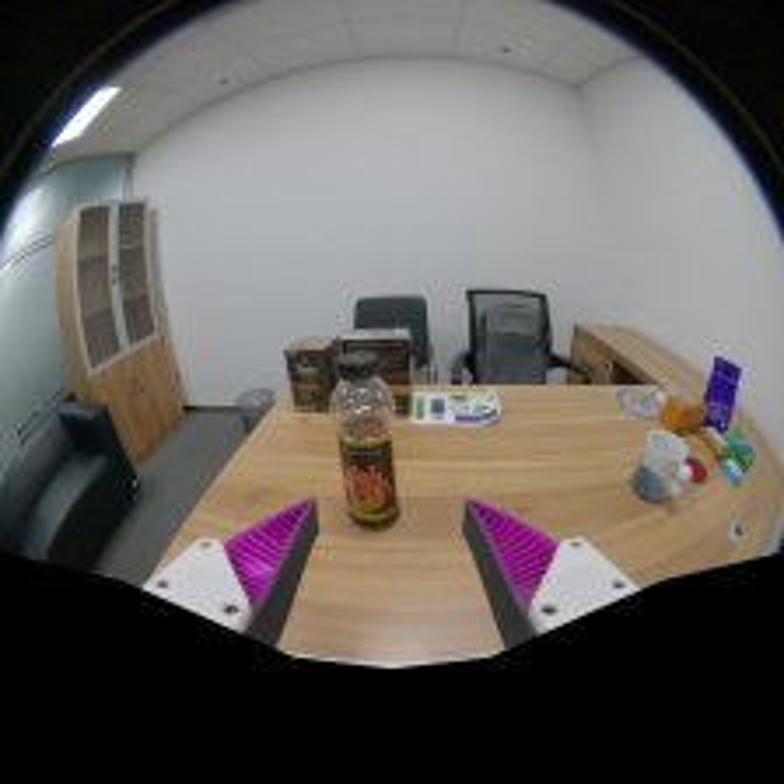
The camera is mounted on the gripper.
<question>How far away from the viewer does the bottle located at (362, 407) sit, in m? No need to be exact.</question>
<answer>Approximately 0.31 m</answer>
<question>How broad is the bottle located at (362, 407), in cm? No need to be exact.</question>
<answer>Approximately 5 cm</answer>
